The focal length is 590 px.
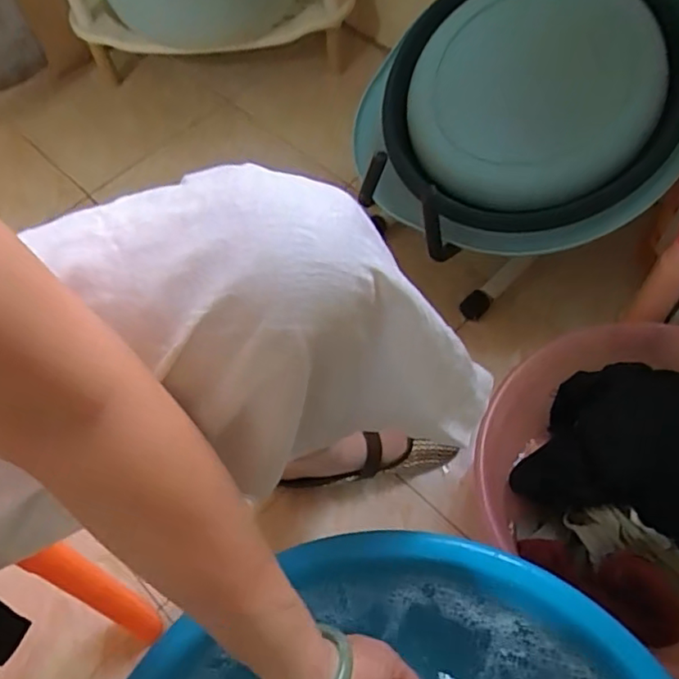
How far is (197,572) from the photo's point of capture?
287 millimetres

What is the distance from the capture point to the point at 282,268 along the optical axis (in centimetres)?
26.9

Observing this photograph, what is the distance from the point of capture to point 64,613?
65.1 cm

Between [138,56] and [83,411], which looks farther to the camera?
[138,56]

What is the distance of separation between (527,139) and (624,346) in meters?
0.25

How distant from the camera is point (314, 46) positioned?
3.422ft

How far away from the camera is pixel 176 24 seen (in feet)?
2.91

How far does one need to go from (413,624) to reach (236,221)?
15.46 inches

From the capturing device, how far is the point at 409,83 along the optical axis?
2.452 feet

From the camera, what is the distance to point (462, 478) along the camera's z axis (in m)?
0.69

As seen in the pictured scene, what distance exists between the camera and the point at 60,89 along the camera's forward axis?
104.2 centimetres

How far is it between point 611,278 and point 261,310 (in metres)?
0.69

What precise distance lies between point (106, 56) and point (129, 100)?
0.07m

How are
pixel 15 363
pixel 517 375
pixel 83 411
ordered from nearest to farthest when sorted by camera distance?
pixel 15 363
pixel 83 411
pixel 517 375

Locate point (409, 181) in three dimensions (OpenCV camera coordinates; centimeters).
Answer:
(8.0, -17.9, 69.9)

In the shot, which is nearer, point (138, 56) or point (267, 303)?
point (267, 303)

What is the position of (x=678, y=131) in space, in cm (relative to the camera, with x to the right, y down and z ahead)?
(34.9, -21.2, 63.2)

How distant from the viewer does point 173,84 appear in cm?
108.3

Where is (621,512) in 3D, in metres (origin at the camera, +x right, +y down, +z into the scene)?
(0.290, 0.179, 0.598)

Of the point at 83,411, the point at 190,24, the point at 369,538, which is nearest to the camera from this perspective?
the point at 83,411

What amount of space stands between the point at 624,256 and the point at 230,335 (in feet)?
2.27

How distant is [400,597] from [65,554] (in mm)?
313

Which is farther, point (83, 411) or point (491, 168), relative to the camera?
point (491, 168)
